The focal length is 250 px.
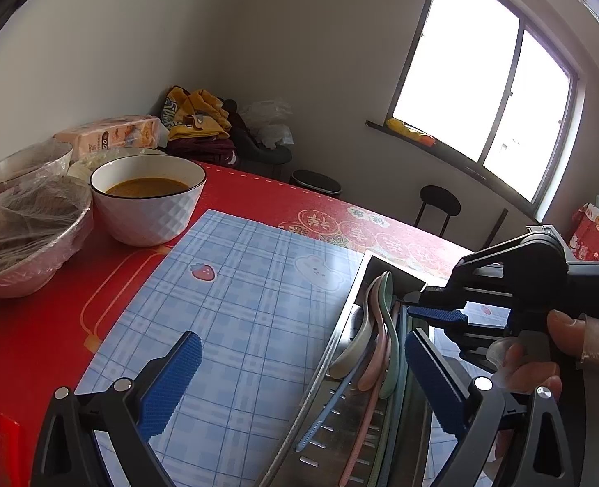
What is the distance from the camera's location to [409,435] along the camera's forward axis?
0.133 metres

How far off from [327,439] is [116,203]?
0.894 feet

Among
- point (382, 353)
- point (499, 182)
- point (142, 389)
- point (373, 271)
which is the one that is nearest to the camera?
point (142, 389)

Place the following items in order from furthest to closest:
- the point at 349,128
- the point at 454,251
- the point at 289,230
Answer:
the point at 349,128
the point at 454,251
the point at 289,230

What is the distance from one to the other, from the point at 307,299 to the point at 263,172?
3.229 feet

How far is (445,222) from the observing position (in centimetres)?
118.5

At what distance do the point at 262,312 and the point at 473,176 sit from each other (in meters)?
1.438

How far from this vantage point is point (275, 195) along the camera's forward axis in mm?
478

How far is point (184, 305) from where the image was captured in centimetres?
20.9

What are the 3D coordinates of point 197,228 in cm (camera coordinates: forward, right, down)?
(31.5, -13.5, -2.1)

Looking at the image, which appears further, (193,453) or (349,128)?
(349,128)

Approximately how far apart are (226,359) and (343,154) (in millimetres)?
1154

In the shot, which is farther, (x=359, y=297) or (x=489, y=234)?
(x=489, y=234)

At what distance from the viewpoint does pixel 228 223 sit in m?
0.345

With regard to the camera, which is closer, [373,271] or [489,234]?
[373,271]

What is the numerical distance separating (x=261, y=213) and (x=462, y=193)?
4.224 ft

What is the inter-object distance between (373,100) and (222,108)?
69.0 cm

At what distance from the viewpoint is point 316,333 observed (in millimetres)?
228

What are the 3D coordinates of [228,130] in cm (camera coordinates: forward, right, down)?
(81.6, -25.0, -40.7)

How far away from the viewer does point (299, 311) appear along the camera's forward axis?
24.6 cm

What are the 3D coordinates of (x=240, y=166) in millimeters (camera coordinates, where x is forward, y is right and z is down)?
(1031, -252, -331)

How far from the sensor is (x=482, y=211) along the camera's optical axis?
1.234 m

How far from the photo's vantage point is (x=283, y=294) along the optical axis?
0.260m
